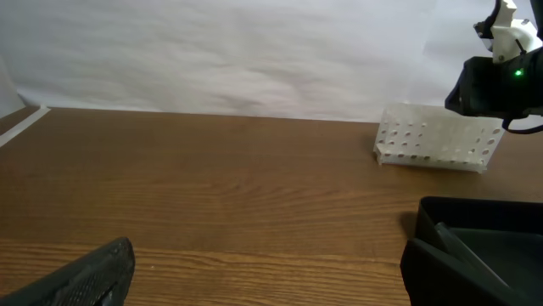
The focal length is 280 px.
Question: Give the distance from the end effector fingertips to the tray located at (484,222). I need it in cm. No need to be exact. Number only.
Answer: 36

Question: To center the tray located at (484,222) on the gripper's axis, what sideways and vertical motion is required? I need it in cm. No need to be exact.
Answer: 26 to the right / 15 down

